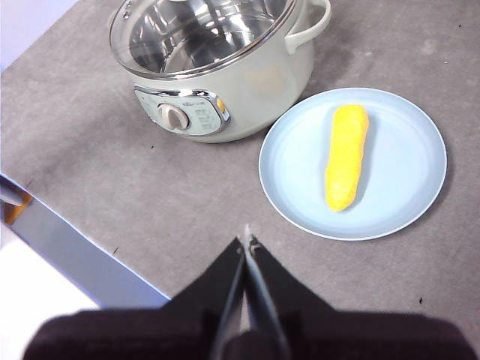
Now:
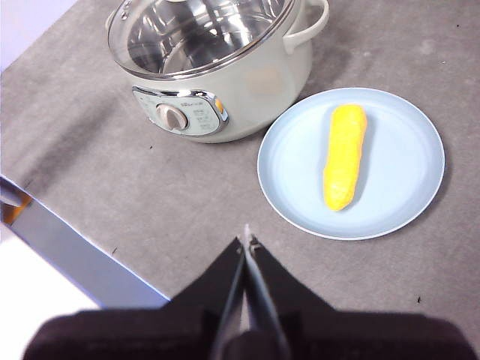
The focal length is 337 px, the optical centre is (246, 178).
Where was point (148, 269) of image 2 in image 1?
[149, 269]
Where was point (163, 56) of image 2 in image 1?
[165, 56]
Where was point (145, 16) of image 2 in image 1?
[147, 16]
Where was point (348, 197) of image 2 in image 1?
[350, 197]
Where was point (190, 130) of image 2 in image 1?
[191, 130]
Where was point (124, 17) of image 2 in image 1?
[125, 16]
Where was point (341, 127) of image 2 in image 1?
[343, 128]
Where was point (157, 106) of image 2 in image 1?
[159, 105]
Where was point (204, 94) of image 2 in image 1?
[205, 93]
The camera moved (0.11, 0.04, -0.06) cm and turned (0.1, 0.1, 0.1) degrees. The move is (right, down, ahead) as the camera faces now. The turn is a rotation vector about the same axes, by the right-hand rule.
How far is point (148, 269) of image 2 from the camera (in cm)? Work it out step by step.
Match in image 1: (149, 269)
Lens distortion: small
Corrected for the turn = (149, 269) rotated by (-0.1, -0.1, -0.1) degrees = (148, 270)
Disparity in y = 270 − 269 = 1 px, too small to triangulate
Depth ≈ 40.5 cm
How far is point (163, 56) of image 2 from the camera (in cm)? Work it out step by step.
Match in image 1: (165, 56)
Lens distortion: small
Corrected for the turn = (165, 56) rotated by (-0.1, -0.1, -0.1) degrees = (164, 57)
Disparity in x = 164 − 163 = 1 px, too small to triangulate
Depth ≈ 47.5 cm
